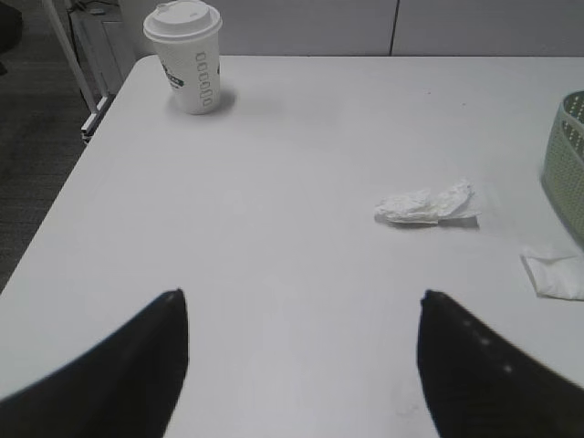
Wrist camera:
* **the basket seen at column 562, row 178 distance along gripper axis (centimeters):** 32.6
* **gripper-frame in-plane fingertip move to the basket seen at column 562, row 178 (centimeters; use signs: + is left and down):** [-25.9, 5.7]
